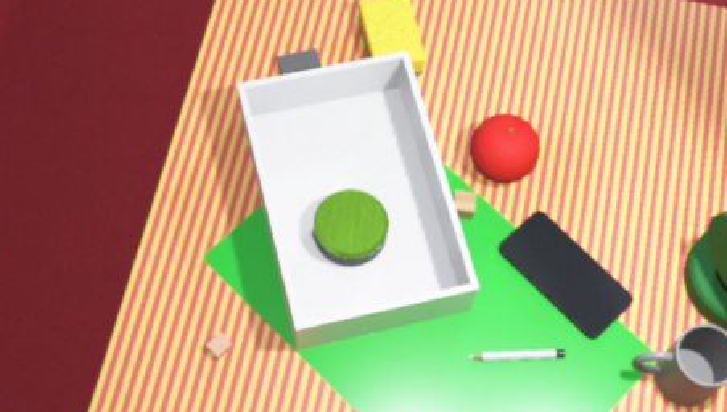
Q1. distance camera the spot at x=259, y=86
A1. 136 centimeters

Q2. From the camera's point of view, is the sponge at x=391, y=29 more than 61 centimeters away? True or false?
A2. true

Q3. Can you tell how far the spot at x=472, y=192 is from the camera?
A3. 137 centimeters

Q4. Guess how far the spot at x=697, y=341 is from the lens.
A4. 130 centimeters

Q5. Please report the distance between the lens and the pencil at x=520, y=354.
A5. 131 centimeters

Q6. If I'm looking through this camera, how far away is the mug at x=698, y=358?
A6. 132 centimeters

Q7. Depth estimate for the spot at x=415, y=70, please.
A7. 144 centimeters

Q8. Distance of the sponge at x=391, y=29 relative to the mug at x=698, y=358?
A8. 53 centimeters

